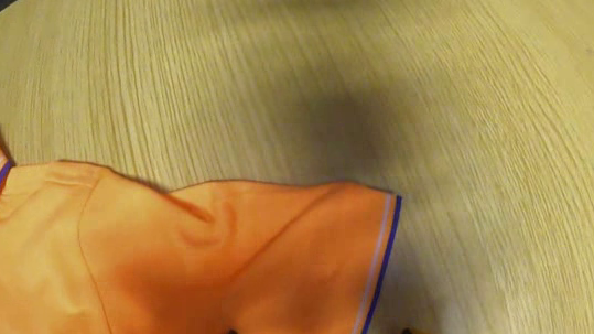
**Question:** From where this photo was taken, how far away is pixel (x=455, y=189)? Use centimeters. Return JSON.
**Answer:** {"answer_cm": 13.9}

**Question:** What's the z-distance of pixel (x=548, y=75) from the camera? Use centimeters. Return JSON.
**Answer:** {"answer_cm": 15.3}

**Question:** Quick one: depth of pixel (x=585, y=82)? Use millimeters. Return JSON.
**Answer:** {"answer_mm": 152}

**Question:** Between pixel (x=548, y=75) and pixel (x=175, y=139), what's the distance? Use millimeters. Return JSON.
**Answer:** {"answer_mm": 197}

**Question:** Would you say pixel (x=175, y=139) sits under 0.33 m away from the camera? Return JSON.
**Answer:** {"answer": true}

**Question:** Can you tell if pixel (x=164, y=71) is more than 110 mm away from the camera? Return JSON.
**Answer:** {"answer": true}

